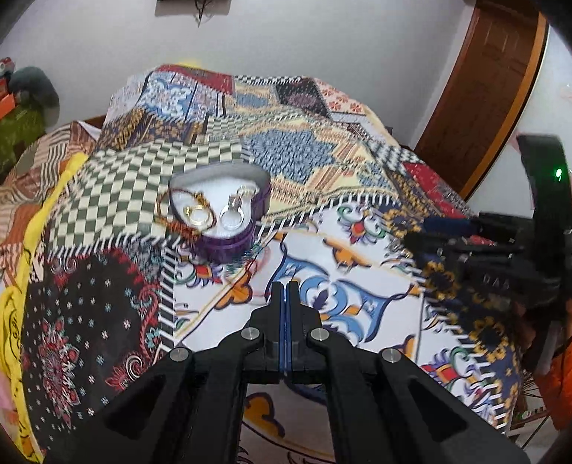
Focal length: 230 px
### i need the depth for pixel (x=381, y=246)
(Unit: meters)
0.184

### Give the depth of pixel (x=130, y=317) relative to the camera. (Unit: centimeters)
12.9

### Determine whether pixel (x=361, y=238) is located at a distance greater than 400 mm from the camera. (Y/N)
N.

